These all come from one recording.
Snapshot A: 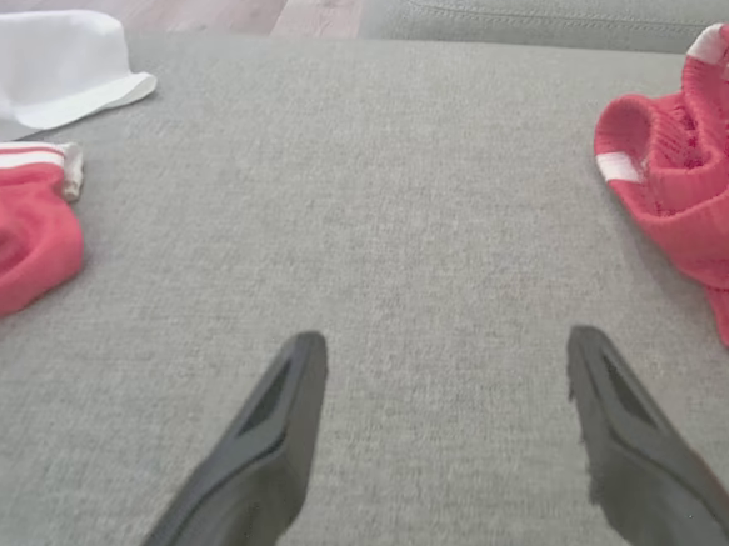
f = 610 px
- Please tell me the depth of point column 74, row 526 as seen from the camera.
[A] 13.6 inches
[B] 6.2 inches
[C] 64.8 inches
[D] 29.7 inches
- [B]
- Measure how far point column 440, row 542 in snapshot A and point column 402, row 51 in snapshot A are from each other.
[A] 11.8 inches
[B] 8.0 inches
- [A]
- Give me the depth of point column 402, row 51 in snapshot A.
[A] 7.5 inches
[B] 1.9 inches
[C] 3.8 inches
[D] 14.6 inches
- [D]
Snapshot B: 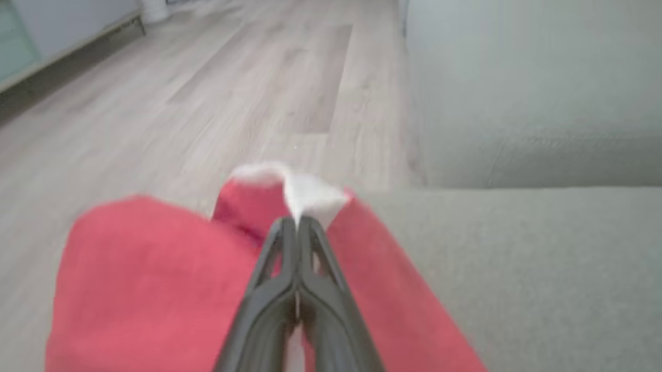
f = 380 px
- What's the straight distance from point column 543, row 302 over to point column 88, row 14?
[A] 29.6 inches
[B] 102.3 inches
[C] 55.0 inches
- [B]
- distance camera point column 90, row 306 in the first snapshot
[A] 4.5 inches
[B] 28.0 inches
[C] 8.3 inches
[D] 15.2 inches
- [C]
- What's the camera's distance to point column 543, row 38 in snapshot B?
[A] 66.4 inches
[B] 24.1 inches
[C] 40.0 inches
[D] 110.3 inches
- [B]
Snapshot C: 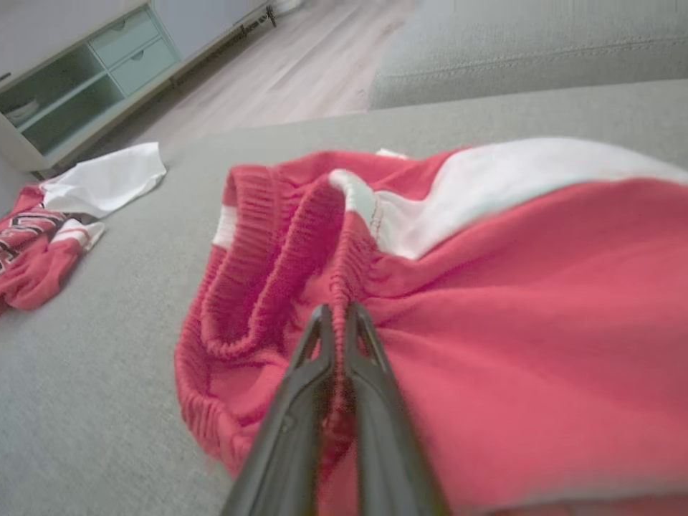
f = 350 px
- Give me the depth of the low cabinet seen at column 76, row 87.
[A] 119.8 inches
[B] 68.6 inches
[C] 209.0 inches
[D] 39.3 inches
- [B]
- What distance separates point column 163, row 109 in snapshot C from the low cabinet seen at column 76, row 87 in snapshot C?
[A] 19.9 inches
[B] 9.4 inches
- [A]
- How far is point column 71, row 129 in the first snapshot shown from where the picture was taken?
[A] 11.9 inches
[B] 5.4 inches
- [A]
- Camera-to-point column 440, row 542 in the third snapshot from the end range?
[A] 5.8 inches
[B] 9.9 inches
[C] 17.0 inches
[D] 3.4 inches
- [A]
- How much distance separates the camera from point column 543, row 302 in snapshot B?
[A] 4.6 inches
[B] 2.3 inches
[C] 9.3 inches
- [C]
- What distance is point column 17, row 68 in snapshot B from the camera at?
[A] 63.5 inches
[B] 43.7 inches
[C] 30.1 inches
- [A]
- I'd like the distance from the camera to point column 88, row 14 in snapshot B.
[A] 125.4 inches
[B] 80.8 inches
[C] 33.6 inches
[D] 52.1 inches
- [B]
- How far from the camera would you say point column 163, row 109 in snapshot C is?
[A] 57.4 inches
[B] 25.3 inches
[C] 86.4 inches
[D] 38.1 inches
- [C]
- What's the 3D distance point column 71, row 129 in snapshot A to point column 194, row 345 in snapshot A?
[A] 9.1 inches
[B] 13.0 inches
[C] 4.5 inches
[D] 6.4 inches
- [D]
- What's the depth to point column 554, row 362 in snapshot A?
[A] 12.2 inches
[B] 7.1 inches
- [B]
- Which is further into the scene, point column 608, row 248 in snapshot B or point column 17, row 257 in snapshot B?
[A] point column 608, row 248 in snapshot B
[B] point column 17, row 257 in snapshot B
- [B]
